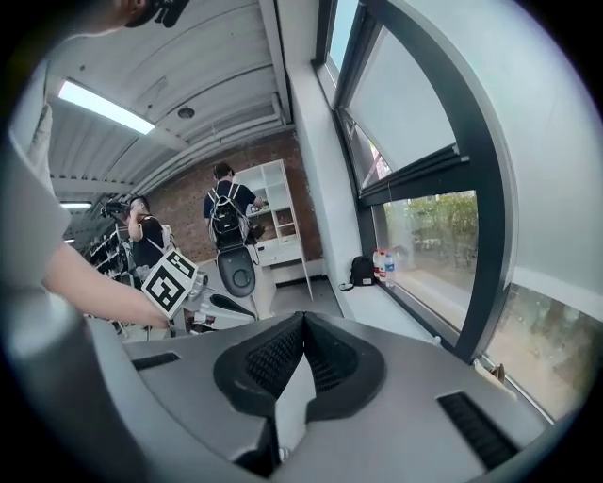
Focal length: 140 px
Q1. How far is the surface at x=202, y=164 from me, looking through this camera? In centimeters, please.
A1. 197.5 centimeters, roughly.

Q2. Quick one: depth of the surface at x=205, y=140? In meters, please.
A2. Around 1.577 meters.

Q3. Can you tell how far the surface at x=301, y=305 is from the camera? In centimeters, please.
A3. 163.4 centimeters, roughly.

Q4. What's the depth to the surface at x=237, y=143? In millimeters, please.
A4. Roughly 1907 millimeters.

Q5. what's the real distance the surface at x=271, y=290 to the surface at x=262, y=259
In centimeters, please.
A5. Around 67.3 centimeters, point to point.

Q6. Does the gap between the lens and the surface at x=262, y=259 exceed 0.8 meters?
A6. yes

